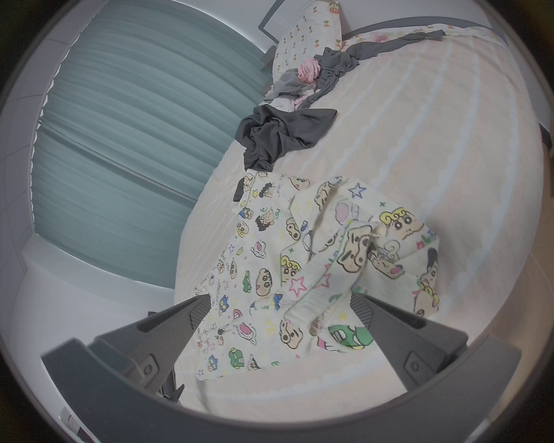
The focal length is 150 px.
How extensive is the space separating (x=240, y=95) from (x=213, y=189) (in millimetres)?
1030

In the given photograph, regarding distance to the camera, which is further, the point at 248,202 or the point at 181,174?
the point at 181,174

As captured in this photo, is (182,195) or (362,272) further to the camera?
(182,195)

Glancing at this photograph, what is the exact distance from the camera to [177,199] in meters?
1.413

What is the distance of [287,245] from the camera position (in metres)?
0.250

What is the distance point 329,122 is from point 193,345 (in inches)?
31.20

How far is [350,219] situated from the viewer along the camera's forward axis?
187 mm

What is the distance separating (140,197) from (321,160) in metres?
1.813

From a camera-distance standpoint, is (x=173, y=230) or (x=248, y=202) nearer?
(x=248, y=202)

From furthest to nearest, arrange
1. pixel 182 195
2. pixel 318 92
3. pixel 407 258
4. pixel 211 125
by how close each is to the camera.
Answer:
pixel 182 195 > pixel 211 125 > pixel 318 92 > pixel 407 258

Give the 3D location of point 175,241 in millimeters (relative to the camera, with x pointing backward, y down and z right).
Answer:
(-1660, 242, -1280)

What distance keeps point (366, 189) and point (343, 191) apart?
3.5 centimetres

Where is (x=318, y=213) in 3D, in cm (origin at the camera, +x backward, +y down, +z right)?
(-20.9, -1.2, 6.0)

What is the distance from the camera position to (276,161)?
1.328 feet

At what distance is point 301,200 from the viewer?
0.244 m

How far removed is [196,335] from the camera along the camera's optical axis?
1.320 feet

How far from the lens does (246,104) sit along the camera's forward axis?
1.210 m

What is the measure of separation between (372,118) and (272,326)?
0.390 meters

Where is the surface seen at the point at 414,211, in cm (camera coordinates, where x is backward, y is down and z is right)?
(-13.1, -1.2, 15.6)

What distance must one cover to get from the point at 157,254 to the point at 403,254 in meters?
2.336

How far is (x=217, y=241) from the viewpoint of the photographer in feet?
1.712

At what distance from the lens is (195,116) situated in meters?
1.085

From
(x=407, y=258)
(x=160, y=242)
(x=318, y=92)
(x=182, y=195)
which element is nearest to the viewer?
(x=407, y=258)
